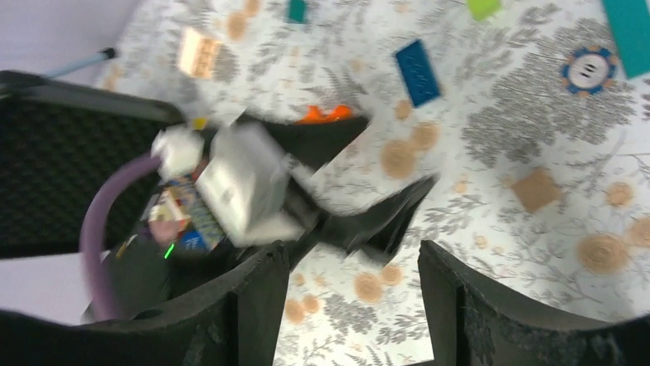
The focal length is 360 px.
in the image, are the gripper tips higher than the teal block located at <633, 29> No.
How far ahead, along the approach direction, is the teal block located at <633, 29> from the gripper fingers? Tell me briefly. About 200 millimeters along the axis.
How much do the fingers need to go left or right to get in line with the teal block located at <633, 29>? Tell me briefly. For the teal block located at <633, 29>: 218 millimeters right.
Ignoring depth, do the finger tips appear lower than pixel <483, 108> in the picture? Yes.
